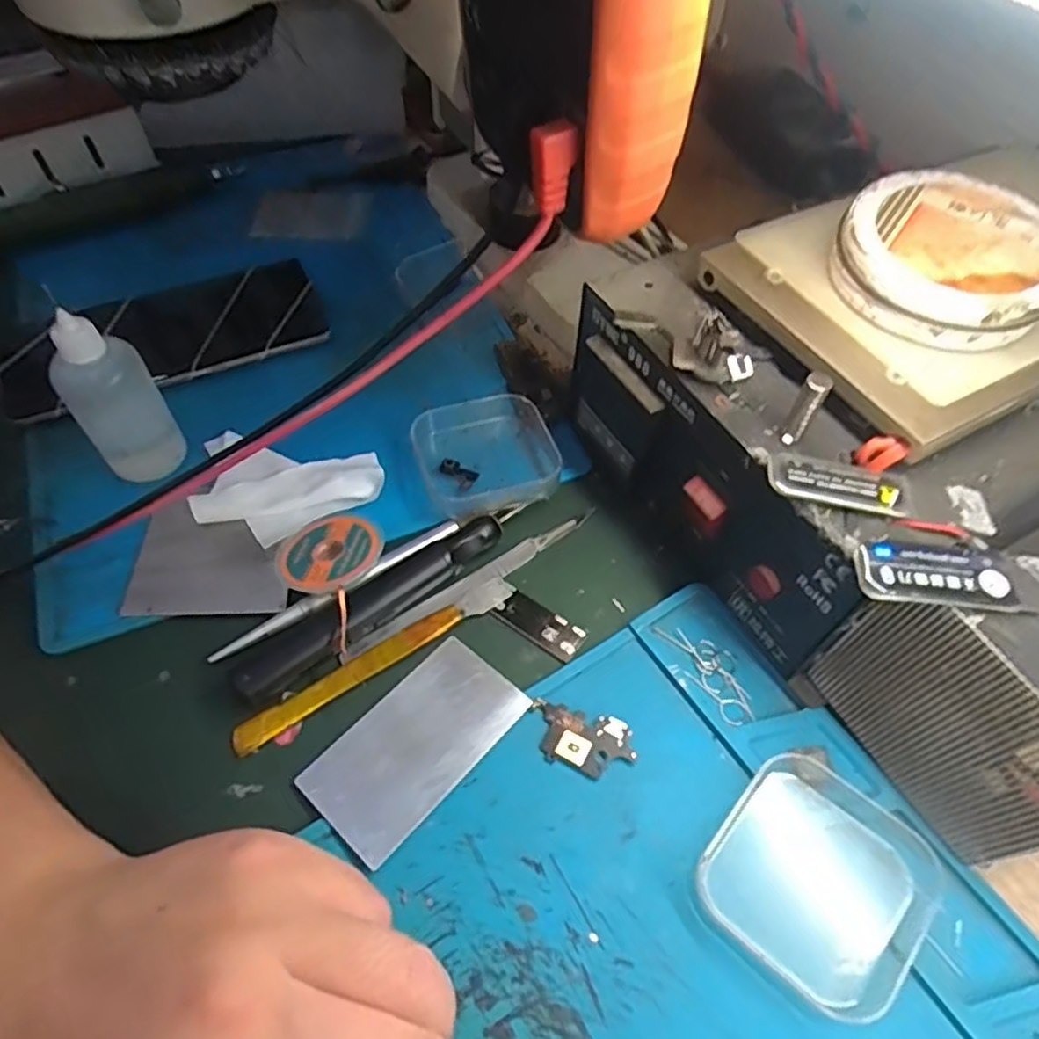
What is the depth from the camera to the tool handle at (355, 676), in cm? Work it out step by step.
Opposite edges: (232, 748), (457, 606)
Real size across the line of sight: about 10.5 cm
Size in pixels = sqrt((457 - 232)^2 + (748 - 606)^2) = 266 px
Focal length: about 680 px
Depth = focal length * real size / size in pixels = 680 * 10.5 / 266 = 26.8 cm
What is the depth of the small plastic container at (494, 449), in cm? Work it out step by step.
Opposite edges: (420, 475), (556, 444)
Real size across the line of sight: about 6.6 cm
Size in pixels = sqrt((556 - 420)^2 + (475 - 444)^2) = 139 px
Depth = focal length * real size / size in pixels = 680 * 6.6 / 139 = 32.3 cm
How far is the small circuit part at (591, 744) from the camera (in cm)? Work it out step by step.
Opposite edges: (534, 702), (635, 761)
Real size across the line of sight: about 4.4 cm
Size in pixels = sqrt((635 - 534)^2 + (761 - 702)^2) = 117 px
Depth = focal length * real size / size in pixels = 680 * 4.4 / 117 = 25.6 cm
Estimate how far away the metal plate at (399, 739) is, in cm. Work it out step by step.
Opposite edges: (493, 668), (332, 829)
Real size across the line of sight: about 8.5 cm
Size in pixels = sqrt((493 - 332)^2 + (829 - 668)^2) = 228 px
Depth = focal length * real size / size in pixels = 680 * 8.5 / 228 = 25.4 cm
